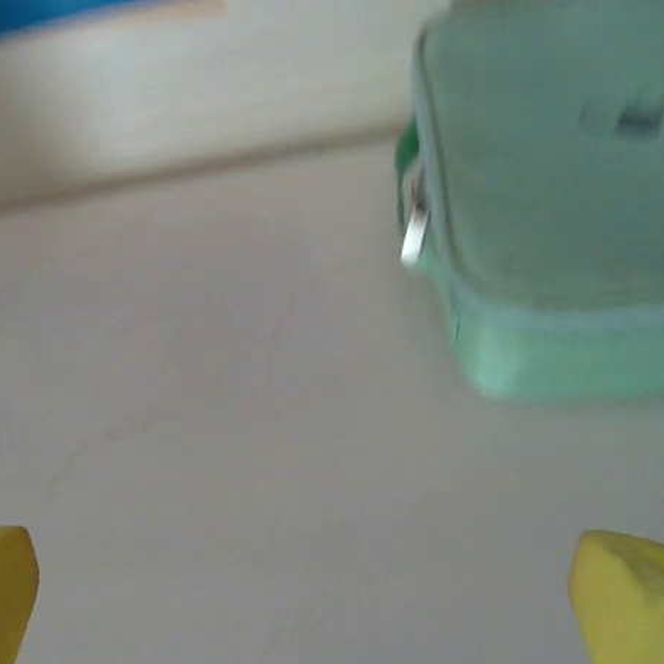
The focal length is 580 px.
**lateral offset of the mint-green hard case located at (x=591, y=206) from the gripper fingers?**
0.14 m to the right

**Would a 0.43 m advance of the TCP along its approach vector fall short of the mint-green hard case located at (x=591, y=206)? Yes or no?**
no

